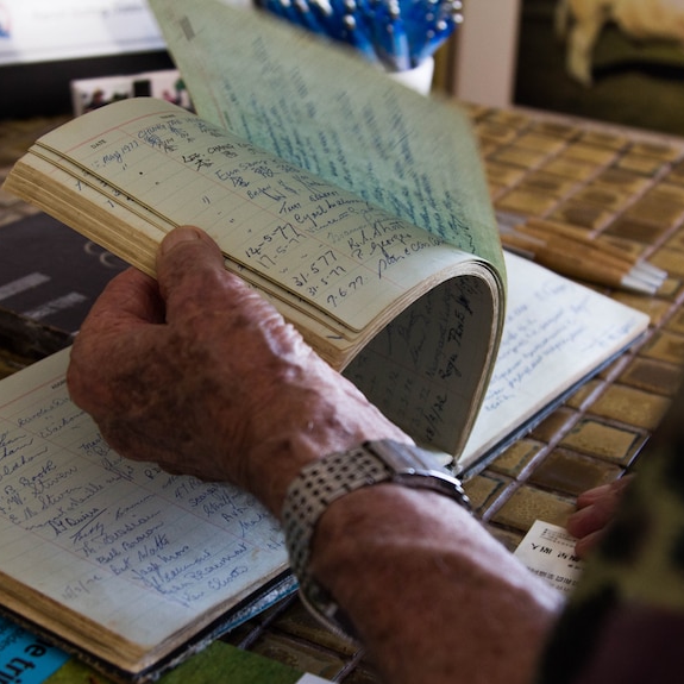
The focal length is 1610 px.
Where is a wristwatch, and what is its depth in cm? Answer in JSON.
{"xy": [338, 485], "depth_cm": 64.5}
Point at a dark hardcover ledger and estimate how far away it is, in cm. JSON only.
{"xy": [8, 283], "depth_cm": 94.3}
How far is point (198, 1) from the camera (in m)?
0.798
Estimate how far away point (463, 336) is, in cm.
80.0
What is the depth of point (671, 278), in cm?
108.4
